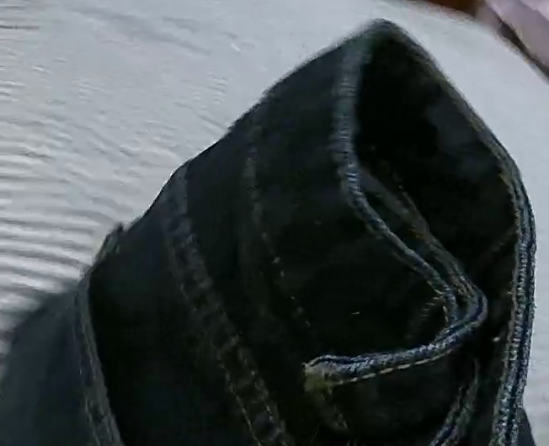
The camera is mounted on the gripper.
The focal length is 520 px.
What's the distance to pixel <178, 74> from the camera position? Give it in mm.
around 658 millimetres

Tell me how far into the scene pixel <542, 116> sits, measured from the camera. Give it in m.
around 0.950 metres

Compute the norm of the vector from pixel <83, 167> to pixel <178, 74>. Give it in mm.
around 238 millimetres

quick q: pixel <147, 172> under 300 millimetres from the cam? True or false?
false

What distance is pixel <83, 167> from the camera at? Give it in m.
around 0.470 metres

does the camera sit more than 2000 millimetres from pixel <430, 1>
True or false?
true

